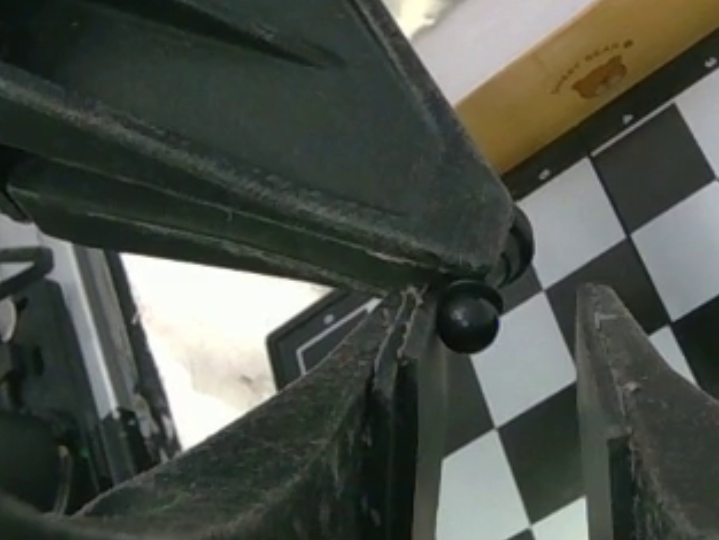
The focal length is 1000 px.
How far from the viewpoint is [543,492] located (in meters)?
0.29

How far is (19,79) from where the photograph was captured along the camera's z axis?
0.425 feet

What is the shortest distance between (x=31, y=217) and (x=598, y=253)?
178 millimetres

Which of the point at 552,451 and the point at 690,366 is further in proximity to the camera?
the point at 552,451

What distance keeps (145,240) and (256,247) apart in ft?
0.07

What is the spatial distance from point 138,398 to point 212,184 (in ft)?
1.06

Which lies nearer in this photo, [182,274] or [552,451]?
[552,451]

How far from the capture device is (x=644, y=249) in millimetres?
291

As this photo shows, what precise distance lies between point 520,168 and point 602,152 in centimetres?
3.1

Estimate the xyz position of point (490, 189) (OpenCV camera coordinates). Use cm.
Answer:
(1.8, -1.1, 13.6)

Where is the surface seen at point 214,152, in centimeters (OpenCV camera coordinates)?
(-1.8, -1.6, 13.5)

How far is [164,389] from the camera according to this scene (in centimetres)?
43.5

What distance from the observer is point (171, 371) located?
43.5 centimetres

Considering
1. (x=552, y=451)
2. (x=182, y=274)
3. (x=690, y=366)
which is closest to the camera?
(x=690, y=366)

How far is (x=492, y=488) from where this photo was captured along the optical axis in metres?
0.30

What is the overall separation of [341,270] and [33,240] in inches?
16.02

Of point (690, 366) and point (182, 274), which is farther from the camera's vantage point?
point (182, 274)

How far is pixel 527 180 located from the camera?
1.067ft

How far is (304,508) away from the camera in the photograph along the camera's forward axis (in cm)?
7.3

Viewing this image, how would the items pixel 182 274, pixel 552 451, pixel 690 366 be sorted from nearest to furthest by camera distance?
pixel 690 366 < pixel 552 451 < pixel 182 274

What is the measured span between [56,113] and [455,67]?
0.864ft

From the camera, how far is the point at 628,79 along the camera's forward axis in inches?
12.21

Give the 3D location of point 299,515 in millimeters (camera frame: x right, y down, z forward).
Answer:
(-4, 16, 71)
